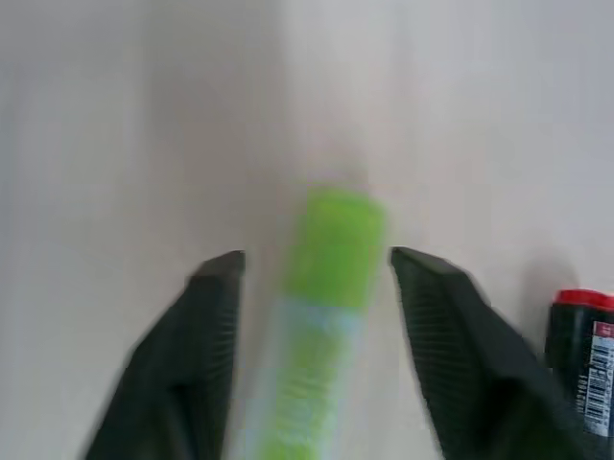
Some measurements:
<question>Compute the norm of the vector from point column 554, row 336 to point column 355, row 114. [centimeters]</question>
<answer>9.8 cm</answer>
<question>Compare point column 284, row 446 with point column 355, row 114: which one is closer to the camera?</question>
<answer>point column 284, row 446</answer>
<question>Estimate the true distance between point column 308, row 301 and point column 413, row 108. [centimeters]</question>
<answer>8.0 cm</answer>
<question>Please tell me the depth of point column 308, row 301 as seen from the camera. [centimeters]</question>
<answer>10.7 cm</answer>
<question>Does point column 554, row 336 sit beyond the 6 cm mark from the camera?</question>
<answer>yes</answer>
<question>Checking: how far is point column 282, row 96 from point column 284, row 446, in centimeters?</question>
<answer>10.9 cm</answer>
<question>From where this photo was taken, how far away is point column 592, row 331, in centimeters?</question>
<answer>11.4 cm</answer>
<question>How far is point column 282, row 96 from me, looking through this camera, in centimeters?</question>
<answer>13.2 cm</answer>
